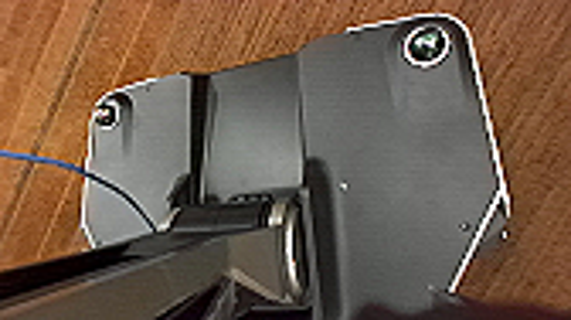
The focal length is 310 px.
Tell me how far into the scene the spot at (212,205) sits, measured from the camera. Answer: 37.3 centimeters
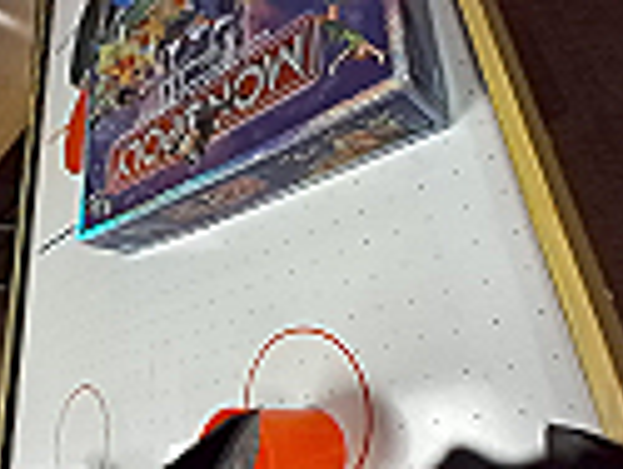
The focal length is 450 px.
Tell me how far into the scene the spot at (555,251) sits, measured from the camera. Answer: 22.4 centimeters
